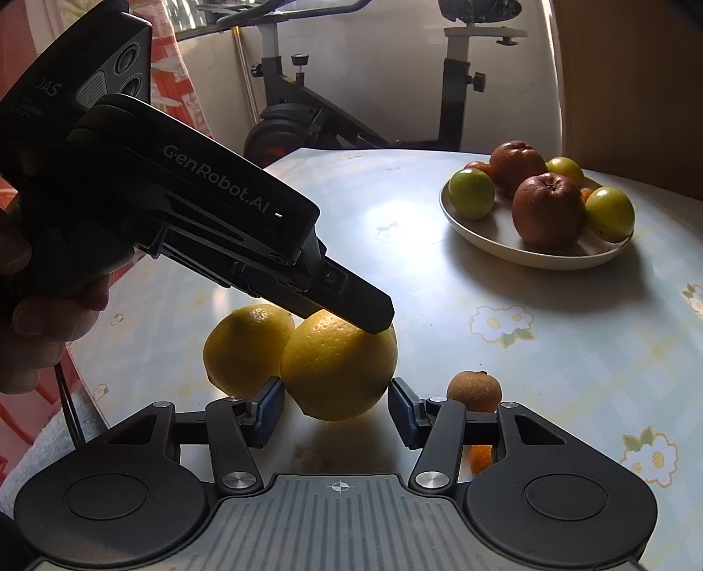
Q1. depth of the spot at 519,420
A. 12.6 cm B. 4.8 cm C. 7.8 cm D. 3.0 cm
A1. C. 7.8 cm

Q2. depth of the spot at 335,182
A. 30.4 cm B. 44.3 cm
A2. B. 44.3 cm

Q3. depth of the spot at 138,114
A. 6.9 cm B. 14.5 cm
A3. A. 6.9 cm

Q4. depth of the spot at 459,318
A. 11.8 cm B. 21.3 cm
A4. B. 21.3 cm

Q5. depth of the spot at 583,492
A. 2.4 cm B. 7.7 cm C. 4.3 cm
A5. C. 4.3 cm

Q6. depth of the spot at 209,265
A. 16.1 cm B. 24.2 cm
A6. A. 16.1 cm

